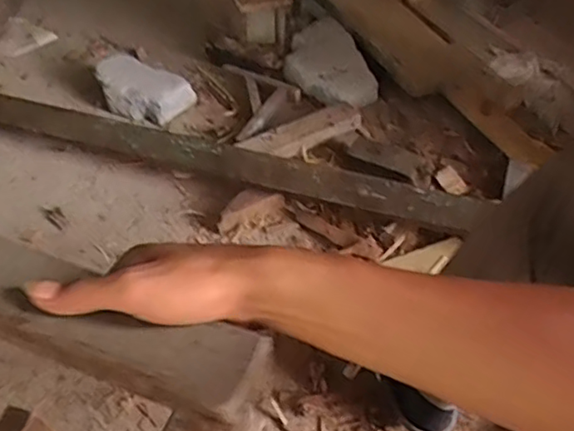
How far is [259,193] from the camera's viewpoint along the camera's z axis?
1.071 metres

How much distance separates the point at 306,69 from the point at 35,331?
1053 millimetres

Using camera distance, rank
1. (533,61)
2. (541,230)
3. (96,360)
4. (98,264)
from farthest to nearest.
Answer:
(533,61)
(98,264)
(541,230)
(96,360)

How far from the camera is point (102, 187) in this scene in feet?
3.748

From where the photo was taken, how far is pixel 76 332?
33.6 cm

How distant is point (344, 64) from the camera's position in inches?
52.81

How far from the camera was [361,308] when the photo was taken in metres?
0.327

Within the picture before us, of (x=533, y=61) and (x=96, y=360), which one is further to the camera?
(x=533, y=61)

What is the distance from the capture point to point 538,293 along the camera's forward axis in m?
0.316

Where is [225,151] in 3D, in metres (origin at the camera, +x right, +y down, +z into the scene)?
(-0.110, -0.114, 1.060)

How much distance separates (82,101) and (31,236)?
0.395 meters

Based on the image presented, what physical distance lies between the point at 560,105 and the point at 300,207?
1.981ft

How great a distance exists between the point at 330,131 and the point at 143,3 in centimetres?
73.4

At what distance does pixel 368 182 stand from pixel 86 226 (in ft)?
1.670

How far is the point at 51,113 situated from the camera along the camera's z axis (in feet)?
3.773

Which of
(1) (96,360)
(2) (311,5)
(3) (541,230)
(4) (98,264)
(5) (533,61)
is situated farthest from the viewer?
(2) (311,5)

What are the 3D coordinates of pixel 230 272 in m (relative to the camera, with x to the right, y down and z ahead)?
(-0.031, 0.032, 0.330)

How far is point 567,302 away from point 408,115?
0.987m

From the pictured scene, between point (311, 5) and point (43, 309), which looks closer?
point (43, 309)

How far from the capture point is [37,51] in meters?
1.451

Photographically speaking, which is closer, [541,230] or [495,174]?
[541,230]

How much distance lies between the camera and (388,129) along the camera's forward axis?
1257 mm

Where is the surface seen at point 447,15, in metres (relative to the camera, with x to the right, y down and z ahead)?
(0.396, -0.492, 1.452)
